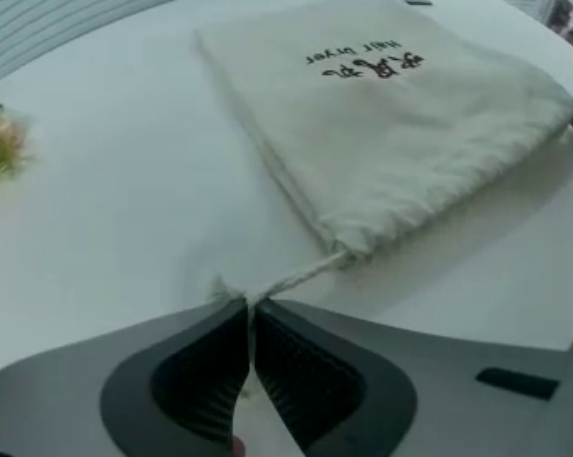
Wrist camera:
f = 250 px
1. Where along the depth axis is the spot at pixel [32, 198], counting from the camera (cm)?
14.1 centimetres
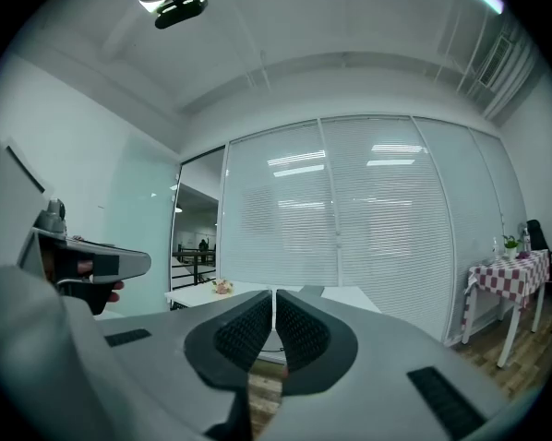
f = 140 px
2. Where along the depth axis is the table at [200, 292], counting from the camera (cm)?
78.4 centimetres
